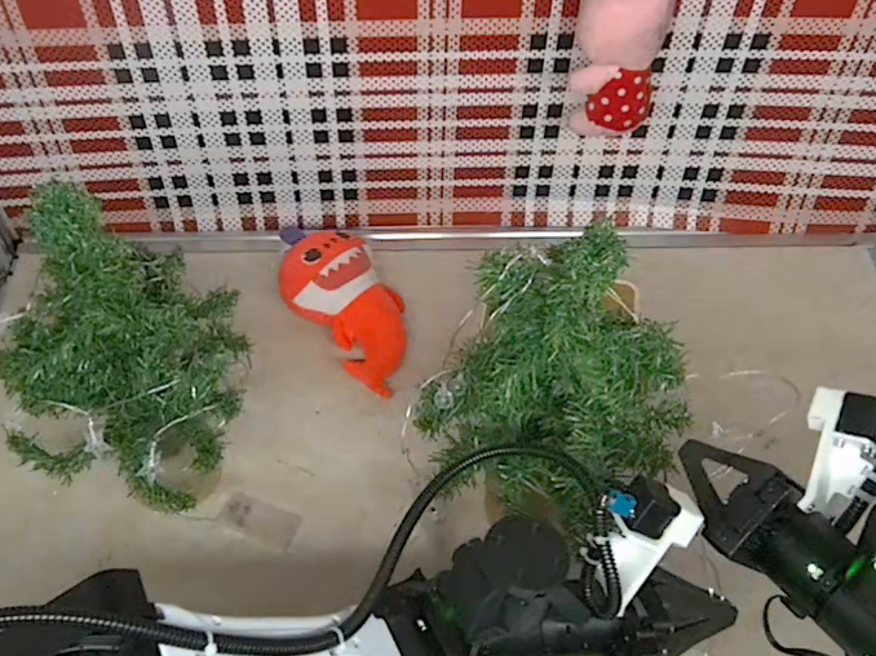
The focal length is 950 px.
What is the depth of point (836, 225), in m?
1.259
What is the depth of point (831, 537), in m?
0.634
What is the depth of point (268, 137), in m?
1.178
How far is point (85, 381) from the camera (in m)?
0.828
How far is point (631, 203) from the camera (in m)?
1.269
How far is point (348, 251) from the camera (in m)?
1.110
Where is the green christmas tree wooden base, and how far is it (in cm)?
(128, 359), 77.6 cm
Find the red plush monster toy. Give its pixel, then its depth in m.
(332, 279), 1.088 m
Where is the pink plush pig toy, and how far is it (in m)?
(625, 17), 0.943 m
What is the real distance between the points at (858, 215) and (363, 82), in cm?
67.4
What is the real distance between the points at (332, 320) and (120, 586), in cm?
61.8
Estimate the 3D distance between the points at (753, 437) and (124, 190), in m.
0.850
